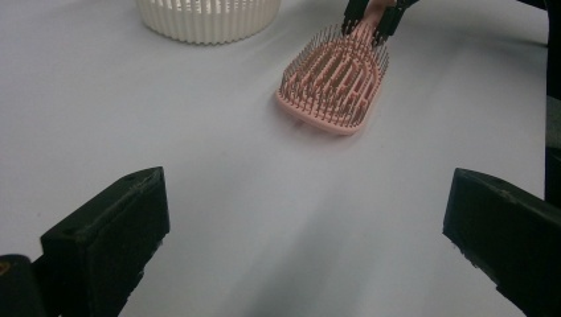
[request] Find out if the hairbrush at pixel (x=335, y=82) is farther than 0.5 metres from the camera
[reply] no
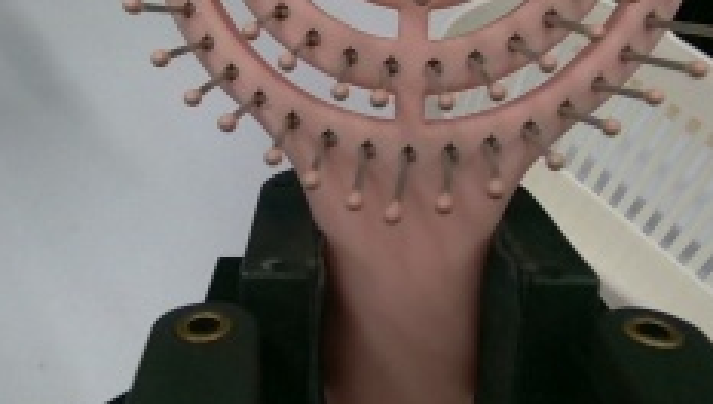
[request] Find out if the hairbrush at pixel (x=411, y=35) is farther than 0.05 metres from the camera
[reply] yes
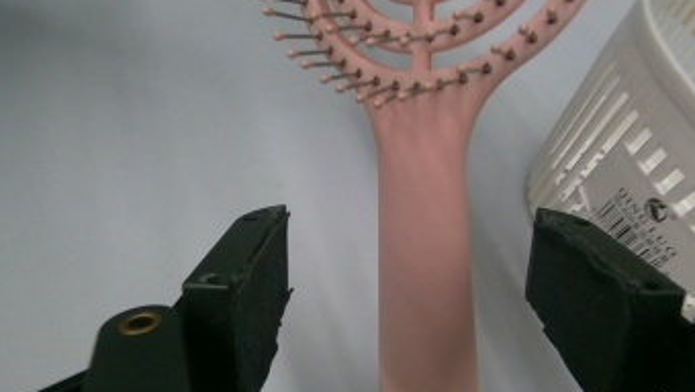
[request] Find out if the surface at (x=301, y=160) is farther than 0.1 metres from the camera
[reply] yes
